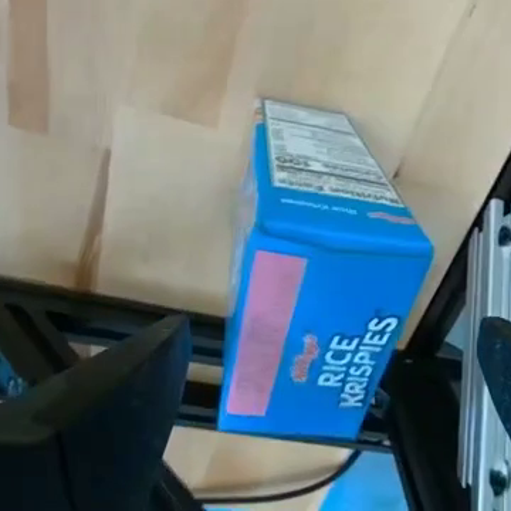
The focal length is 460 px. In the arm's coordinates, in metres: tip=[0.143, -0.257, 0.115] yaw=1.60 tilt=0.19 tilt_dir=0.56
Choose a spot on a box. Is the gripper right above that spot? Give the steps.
Box: at (331, 257)
Spot straight below the gripper: (336, 325)
Offset right in the picture ≈ -0.002 m
Offset up in the picture ≈ 0.019 m
Picture right, in the arm's axes = (cos(yaw), sin(yaw)) = (cos(1.60), sin(1.60)) = (-0.029, 1.000)
Picture up, in the arm's axes = (-sin(yaw), cos(yaw)) = (-1.000, -0.029)
Move = offset right × picture right + offset up × picture up = -0.002 × (-0.029, 1.000) + 0.019 × (-1.000, -0.029) = (-0.019, -0.003) m
New position = tip + move = (0.143, -0.257) + (-0.019, -0.003) = (0.124, -0.260) m
Distance to move = √((-0.019)² + (-0.003)²) = 0.019 m
Lined up (within 0.02 m)? 0.019 < 0.02, so yes
